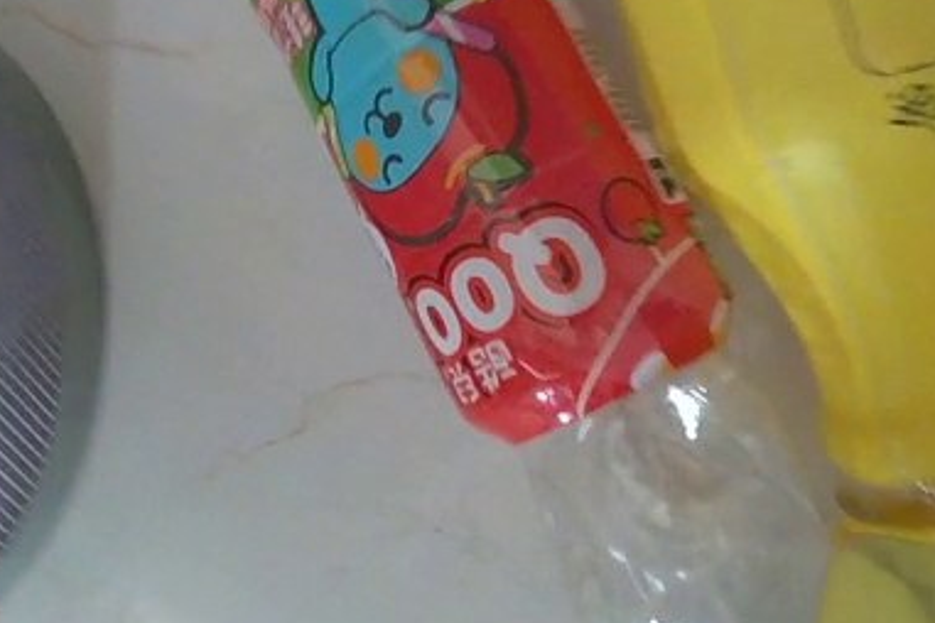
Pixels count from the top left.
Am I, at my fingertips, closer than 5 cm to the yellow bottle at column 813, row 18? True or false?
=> False.
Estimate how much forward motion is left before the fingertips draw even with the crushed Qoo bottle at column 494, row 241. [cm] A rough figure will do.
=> 9
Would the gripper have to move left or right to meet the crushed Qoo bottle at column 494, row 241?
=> right
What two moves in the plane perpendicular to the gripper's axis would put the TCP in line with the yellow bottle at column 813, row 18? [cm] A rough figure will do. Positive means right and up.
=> 6, 4
